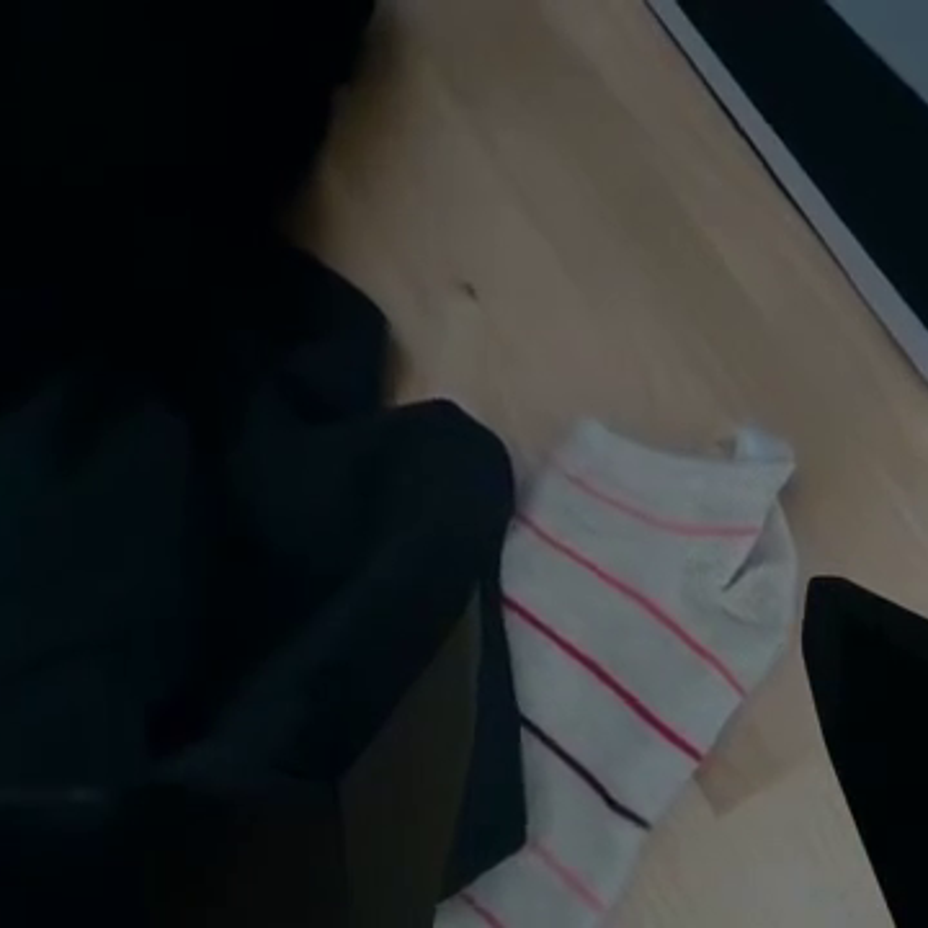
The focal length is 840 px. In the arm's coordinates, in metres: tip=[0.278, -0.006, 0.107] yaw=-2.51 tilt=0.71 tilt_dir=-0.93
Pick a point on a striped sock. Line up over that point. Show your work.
Striped sock: at (632, 612)
Going straight down, the gripper lands at: (611, 689)
Error right in the picture ~ 0.006 m
Error up in the picture ~ 0.019 m
Picture right, in the arm's axes = (cos(yaw), sin(yaw)) = (cos(-2.51), sin(-2.51)) = (-0.807, -0.590)
Picture up, in the arm's axes = (-sin(yaw), cos(yaw)) = (0.590, -0.807)
Move = error right * picture right + error up * picture up = 0.006 * (-0.807, -0.590) + 0.019 * (0.590, -0.807) = (0.006, -0.019) m
Target = tip + move = (0.278, -0.006) + (0.006, -0.019) = (0.284, -0.025) m
Length of the move = sqrt(0.006**2 + (-0.019)**2) = 0.01992 m
Lined up before the move (within 0.02 m)? 0.01992 < 0.02, so yes
